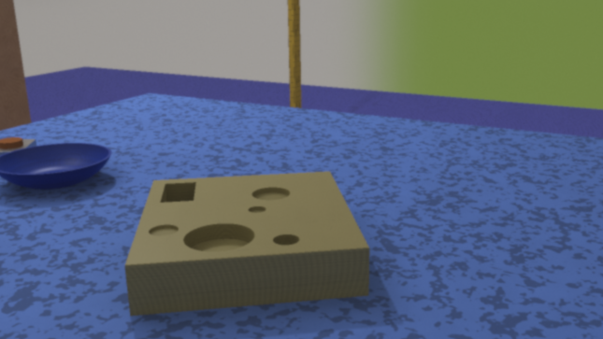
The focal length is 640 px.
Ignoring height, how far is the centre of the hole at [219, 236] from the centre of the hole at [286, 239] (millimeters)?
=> ~52 mm
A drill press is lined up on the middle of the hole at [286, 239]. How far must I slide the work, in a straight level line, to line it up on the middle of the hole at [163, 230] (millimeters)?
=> ~100 mm
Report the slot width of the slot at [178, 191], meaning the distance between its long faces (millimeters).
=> ~29 mm
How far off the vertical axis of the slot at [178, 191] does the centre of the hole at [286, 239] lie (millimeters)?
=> ~154 mm
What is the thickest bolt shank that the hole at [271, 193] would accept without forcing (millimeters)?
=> ~35 mm
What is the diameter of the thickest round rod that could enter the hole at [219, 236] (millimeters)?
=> ~54 mm
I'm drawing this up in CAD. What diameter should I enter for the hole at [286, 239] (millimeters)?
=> ~21 mm
